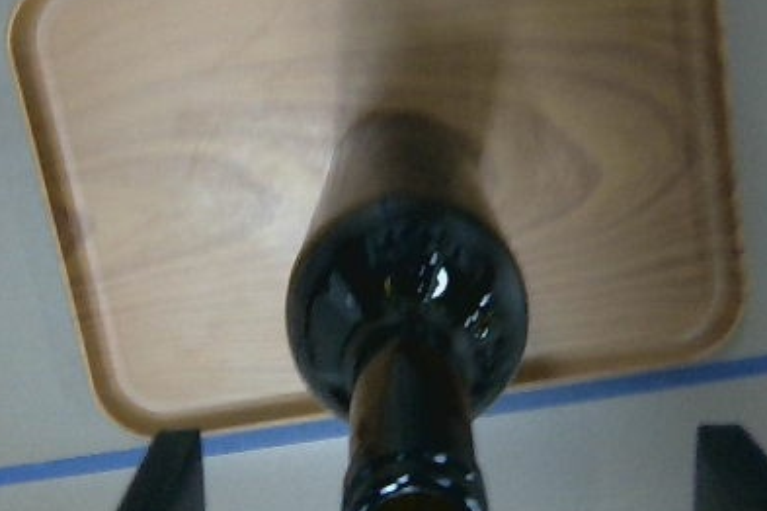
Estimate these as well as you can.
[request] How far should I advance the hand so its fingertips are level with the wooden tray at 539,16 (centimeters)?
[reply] 26.8 cm forward.
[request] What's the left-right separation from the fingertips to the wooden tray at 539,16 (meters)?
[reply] Approximately 0.064 m right.
